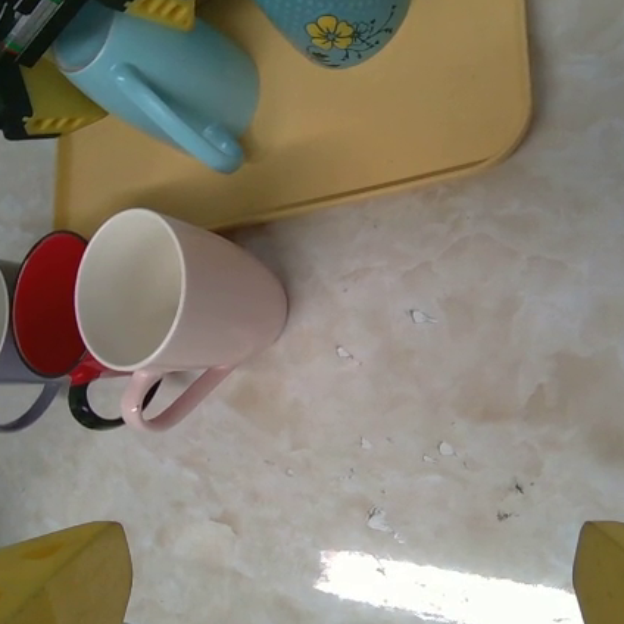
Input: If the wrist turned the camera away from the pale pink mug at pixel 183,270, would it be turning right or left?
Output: right
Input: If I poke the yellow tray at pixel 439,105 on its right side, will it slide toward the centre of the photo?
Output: yes
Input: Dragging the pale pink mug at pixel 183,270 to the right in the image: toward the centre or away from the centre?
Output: toward the centre
